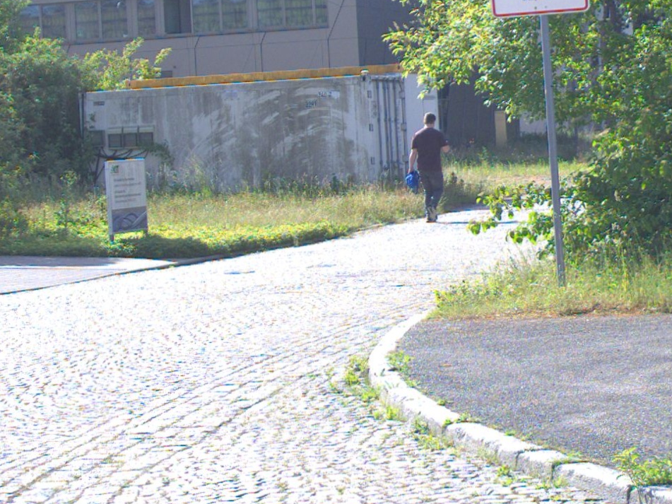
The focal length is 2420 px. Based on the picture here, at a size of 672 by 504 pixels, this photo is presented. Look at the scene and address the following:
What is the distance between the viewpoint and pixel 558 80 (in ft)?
66.5

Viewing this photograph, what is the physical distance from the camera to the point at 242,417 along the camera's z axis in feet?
43.6

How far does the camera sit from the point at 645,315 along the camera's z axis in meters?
17.3

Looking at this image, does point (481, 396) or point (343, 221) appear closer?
point (481, 396)

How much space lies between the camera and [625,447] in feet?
34.4

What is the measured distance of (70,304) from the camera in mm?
23164

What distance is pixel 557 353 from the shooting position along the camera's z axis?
14829 millimetres

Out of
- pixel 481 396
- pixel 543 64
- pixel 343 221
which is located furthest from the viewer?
pixel 343 221

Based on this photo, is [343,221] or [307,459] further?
[343,221]

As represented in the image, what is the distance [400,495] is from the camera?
10075 mm

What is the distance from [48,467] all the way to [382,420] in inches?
79.0

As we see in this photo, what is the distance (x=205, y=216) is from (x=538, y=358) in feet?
84.1

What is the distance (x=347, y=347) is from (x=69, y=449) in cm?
501

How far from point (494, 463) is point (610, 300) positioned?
7.01m

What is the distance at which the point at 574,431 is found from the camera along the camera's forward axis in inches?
439

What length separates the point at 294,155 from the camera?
47.1 meters

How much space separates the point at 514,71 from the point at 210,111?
2714 centimetres

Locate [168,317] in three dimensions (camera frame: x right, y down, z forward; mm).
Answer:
(-1420, 553, 20560)

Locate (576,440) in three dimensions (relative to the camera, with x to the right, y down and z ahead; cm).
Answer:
(109, 85, 1097)

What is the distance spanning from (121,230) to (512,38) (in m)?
15.5

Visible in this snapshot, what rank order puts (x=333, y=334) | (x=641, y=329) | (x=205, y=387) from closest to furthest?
(x=205, y=387) < (x=641, y=329) < (x=333, y=334)

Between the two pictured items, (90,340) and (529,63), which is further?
(529,63)

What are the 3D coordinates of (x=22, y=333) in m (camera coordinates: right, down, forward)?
(-2.51, 0.65, 19.49)
